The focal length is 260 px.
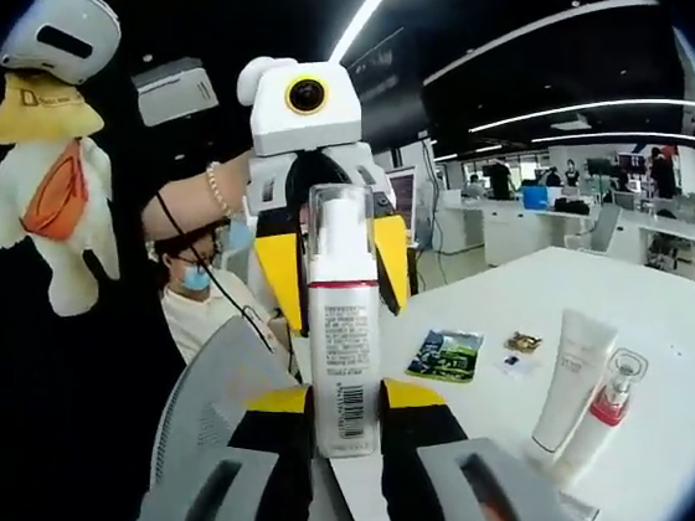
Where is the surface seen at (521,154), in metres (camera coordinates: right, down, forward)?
(3.785, -2.348, 4.450)

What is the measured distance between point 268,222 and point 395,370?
1.271 ft

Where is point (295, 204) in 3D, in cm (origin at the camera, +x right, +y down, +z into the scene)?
(-2.9, -3.2, 14.3)

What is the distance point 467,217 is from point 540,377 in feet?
12.519

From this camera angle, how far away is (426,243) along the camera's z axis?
13.704 feet

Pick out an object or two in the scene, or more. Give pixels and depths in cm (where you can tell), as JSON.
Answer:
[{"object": "red-collared bottle", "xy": [608, 397]}, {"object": "grey chair", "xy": [221, 391], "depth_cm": 25.7}, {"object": "white tube", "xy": [571, 381]}, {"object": "white pump bottle", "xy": [345, 355], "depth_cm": 9.6}, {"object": "plush toy", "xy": [47, 192]}, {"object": "green sachet", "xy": [442, 352], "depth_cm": 44.3}]

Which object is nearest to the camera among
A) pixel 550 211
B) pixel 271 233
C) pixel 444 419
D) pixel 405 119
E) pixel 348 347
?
pixel 444 419

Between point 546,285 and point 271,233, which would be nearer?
point 271,233

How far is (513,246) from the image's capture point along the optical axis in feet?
8.284

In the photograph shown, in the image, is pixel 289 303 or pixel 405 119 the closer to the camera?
pixel 289 303

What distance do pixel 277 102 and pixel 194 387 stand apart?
27.7 cm

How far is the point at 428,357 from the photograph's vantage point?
0.439m

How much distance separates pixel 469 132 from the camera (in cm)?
460.6

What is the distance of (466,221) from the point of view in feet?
12.179

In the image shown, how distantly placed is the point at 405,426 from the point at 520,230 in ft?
9.748

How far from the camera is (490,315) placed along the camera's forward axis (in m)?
0.539

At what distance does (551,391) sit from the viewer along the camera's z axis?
0.559 ft

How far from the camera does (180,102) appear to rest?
1.989 m
